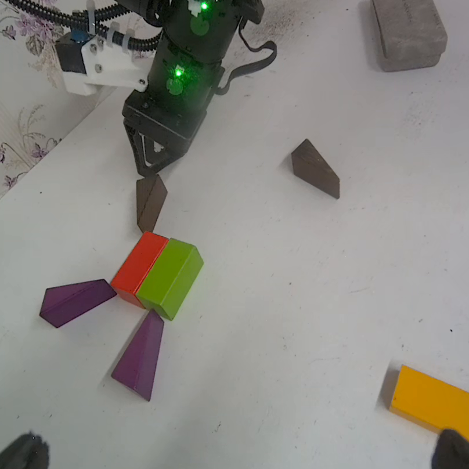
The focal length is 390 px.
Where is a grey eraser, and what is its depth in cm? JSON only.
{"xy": [410, 23], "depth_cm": 47.5}
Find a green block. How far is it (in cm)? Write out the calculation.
Pixel: (173, 272)
Edges: (153, 309), (191, 245)
Apparent size = √((191 − 153)² + (309 − 245)²) = 74 px
Actual size ≈ 6.3 cm
Distance = focal length × actual size / apparent size = 390 × 6.3 / 74 = 33.2 cm
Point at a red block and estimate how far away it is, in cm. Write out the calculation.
Pixel: (131, 274)
Edges: (125, 299), (150, 231)
Apparent size = √((150 − 125)² + (299 − 231)²) = 72 px
Actual size ≈ 6.4 cm
Distance = focal length × actual size / apparent size = 390 × 6.4 / 72 = 34.7 cm
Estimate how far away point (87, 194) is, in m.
0.471
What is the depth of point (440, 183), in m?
0.374
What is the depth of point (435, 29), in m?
0.457
